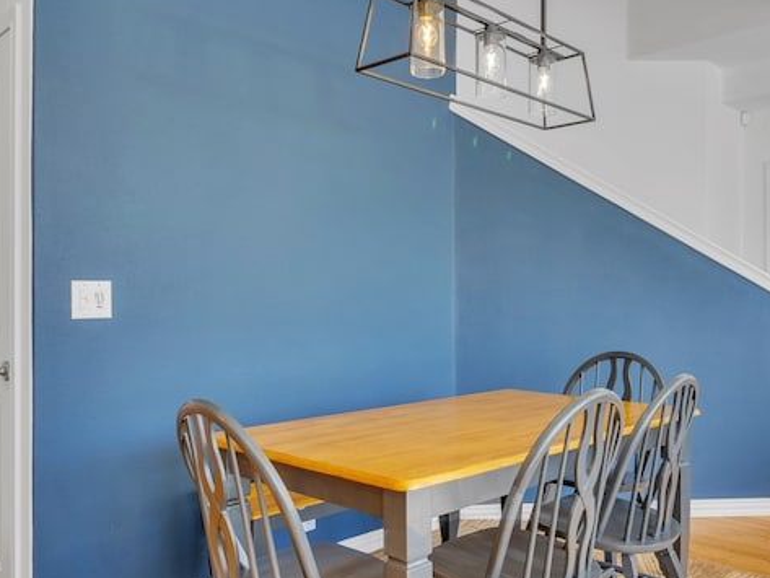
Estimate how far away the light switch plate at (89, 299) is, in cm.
216.8
